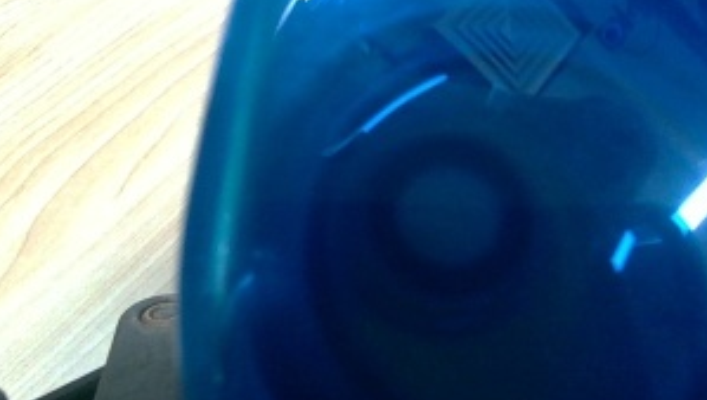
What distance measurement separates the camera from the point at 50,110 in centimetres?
22.2

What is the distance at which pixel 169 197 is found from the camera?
0.684 feet

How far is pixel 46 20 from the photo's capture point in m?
0.24

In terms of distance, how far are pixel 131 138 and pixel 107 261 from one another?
0.06m

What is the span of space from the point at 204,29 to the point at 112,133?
2.58 inches

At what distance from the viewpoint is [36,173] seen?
211 millimetres

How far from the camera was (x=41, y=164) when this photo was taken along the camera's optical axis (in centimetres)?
21.2

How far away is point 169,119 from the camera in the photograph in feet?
0.73

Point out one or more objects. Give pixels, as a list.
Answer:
- blue see-through container [514,237]

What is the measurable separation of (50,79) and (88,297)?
105 mm

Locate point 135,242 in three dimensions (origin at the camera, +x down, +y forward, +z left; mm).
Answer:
(17, 201, 87)

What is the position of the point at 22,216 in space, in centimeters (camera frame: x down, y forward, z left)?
(0.7, 20.3, 13.6)

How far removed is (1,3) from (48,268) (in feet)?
0.46

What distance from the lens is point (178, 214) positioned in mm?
206

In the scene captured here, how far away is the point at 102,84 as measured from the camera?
0.747 feet
